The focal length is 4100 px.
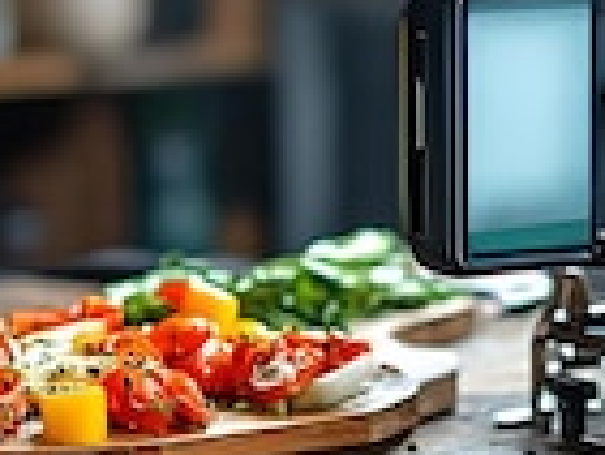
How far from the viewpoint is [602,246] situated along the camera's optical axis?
10.1ft

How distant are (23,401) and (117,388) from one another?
0.07 m

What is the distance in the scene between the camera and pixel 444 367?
3278 millimetres

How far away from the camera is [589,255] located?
10.1 feet

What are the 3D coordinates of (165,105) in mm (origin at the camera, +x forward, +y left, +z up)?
(6584, 219, 196)

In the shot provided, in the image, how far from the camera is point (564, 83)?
3.04 meters

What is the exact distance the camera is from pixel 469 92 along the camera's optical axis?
9.85ft

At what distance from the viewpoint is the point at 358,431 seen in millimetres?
3079

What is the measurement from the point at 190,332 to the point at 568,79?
0.36m

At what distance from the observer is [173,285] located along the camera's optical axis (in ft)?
11.1

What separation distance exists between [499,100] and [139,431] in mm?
358

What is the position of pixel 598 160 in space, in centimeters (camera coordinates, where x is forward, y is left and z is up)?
(307, -22, 5)

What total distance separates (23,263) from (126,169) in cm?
25

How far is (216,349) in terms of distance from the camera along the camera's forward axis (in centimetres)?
313

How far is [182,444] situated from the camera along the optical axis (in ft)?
9.69

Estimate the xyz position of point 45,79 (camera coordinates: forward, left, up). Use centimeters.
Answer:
(623, 39, 23)
